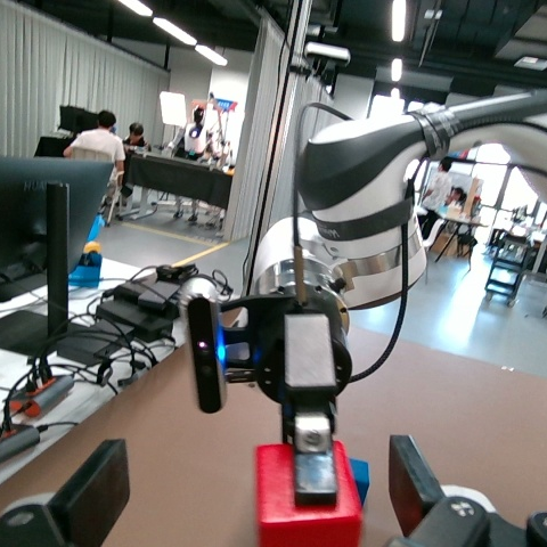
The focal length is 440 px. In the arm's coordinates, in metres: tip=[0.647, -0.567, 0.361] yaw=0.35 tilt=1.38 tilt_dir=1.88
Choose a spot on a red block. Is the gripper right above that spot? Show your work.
Red block: at (286, 524)
Going straight down, the gripper lands: below the picture
Offset right in the picture ≈ 0.020 m
Offset up in the picture ≈ 0.023 m
Picture right, in the arm's axes = (cos(yaw), sin(yaw)) = (cos(0.35), sin(0.35)) = (0.939, 0.343)
Picture up, in the arm's axes = (-sin(yaw), cos(yaw)) = (-0.343, 0.939)
Move = offset right × picture right + offset up × picture up = 0.020 × (0.939, 0.343) + 0.023 × (-0.343, 0.939) = (0.011, 0.028) m
Goal = tip + move = (0.647, -0.567) + (0.011, 0.028) = (0.658, -0.539) m
Distance to move = √(0.011² + 0.028²) = 0.030 m
Lined up (within 0.02 m)? 0.030 ≥ 0.02, so no
